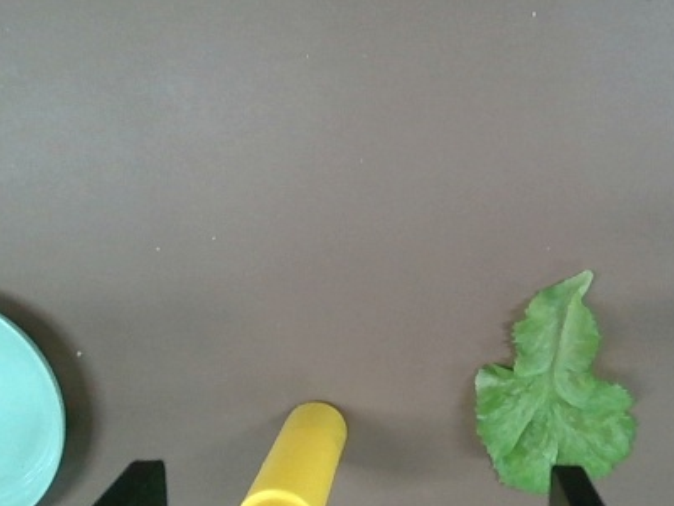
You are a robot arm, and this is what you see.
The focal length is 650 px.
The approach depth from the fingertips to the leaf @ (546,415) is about 304 millimetres.
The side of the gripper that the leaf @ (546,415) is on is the right.
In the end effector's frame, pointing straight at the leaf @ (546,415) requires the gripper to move down.
